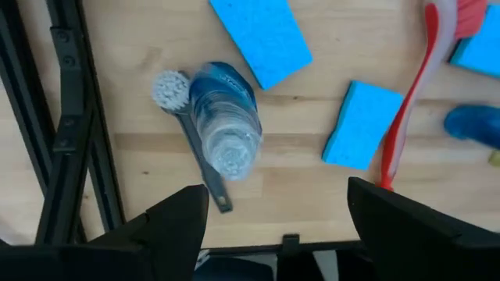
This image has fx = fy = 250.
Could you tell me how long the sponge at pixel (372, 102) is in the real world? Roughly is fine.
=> 103 millimetres
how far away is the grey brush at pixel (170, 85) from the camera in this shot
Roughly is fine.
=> 240 millimetres
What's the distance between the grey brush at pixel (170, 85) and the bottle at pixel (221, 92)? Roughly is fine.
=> 84 millimetres
